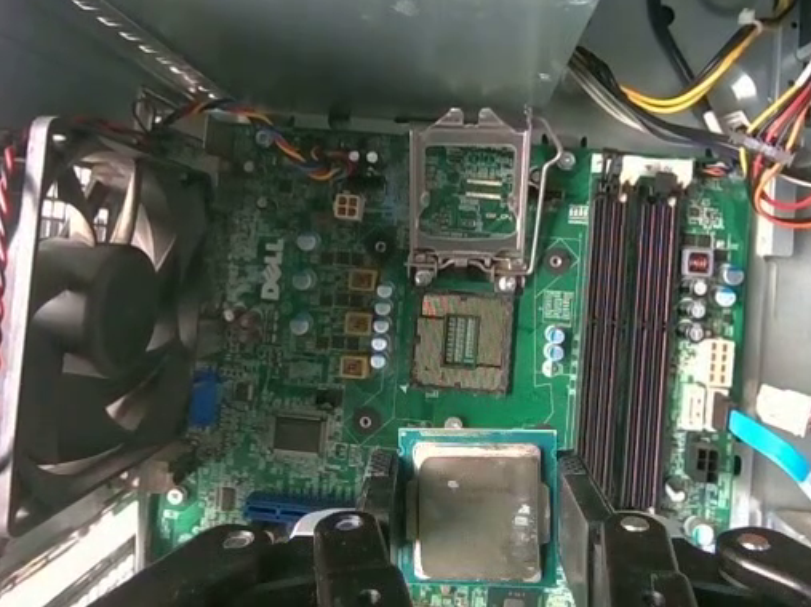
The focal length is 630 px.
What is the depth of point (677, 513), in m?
0.259
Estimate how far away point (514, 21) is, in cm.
16.3
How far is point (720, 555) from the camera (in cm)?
10.6
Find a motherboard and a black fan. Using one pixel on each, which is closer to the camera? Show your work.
Motherboard: pixel (293, 275), depth ≈ 27.4 cm
Black fan: pixel (85, 323), depth ≈ 16.0 cm
Compare the depths: 16.0 < 27.4
Closer to the camera: black fan
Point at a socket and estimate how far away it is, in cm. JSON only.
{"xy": [466, 342], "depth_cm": 26.8}
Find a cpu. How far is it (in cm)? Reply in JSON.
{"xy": [475, 527], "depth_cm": 14.9}
